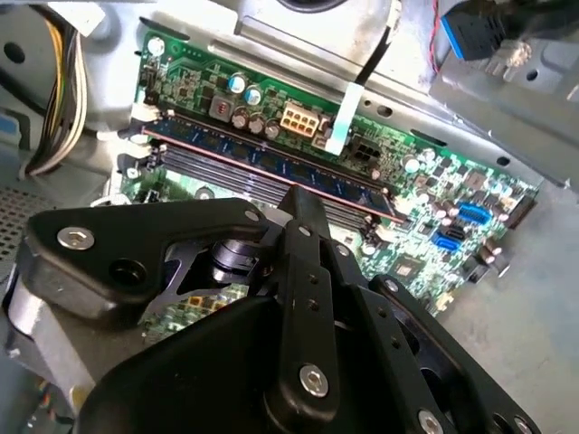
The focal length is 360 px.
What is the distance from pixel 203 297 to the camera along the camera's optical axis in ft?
0.847

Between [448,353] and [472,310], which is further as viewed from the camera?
[472,310]

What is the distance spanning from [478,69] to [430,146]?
2.11 inches

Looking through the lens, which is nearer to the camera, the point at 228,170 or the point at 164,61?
the point at 164,61

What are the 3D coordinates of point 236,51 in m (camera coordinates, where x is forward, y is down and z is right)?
(0.186, -0.087, -0.027)

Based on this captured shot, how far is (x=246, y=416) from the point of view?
0.194 ft

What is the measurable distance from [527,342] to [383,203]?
0.118 meters

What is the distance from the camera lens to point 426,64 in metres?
0.196

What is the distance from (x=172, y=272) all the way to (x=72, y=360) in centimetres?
3.4

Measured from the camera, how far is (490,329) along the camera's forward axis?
0.231m

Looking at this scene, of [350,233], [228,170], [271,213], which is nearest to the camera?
[271,213]

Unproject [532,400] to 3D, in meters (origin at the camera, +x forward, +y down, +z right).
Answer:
(0.192, 0.100, 0.132)

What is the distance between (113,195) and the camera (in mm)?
217

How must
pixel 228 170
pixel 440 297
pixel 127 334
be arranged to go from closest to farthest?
pixel 127 334, pixel 228 170, pixel 440 297

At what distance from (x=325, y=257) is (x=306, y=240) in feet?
0.035

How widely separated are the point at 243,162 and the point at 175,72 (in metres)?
0.061

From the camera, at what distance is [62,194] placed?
0.627 ft

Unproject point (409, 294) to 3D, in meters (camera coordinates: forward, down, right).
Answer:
(0.117, 0.026, 0.039)

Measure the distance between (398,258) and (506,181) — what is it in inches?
3.22

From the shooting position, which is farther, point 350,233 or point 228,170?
point 350,233

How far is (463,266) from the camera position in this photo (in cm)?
25.0

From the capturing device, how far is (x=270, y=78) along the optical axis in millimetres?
186

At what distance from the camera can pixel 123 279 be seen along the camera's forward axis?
0.069 m
